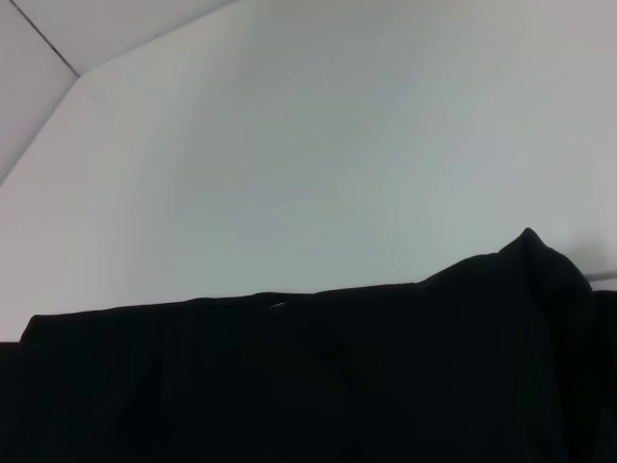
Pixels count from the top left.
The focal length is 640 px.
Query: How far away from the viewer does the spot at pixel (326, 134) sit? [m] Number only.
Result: 0.576
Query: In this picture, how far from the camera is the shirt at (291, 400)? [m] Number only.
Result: 0.392
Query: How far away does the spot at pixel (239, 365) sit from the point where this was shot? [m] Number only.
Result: 0.435
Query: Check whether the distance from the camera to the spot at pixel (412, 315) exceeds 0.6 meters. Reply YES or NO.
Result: NO
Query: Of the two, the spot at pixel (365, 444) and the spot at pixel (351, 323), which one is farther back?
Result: spot at pixel (351, 323)
